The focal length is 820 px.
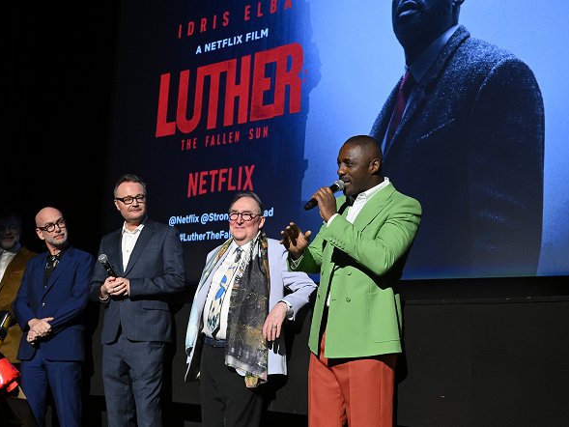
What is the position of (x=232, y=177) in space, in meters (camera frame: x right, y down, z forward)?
(-0.30, -0.21, 4.80)

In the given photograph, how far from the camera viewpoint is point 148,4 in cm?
550

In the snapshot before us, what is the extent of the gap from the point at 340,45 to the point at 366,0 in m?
0.27

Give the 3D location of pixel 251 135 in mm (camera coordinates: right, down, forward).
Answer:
(-189, -448, 4751)

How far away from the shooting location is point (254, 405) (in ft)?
11.2

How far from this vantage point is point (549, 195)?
3.60 m

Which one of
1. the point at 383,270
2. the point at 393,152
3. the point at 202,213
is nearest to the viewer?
the point at 383,270

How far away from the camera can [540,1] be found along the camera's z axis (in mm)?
3706

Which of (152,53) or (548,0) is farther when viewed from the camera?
(152,53)

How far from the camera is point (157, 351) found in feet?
12.8

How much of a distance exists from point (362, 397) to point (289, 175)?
1890 millimetres

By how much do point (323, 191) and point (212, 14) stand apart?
2.59 m

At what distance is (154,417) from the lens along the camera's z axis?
380 centimetres

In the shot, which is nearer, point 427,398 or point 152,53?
point 427,398

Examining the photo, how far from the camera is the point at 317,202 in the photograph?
287 centimetres

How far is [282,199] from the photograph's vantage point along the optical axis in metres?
4.53

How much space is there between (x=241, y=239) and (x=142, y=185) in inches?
28.4

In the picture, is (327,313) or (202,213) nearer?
(327,313)

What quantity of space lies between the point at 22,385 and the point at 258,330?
1.59 metres

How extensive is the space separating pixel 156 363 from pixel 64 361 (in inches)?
25.0

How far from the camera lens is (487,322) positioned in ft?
10.1

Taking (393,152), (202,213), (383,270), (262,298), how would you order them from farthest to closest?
(202,213) > (393,152) > (262,298) > (383,270)

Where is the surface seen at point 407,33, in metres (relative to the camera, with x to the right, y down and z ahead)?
(0.62, -0.91, 4.17)
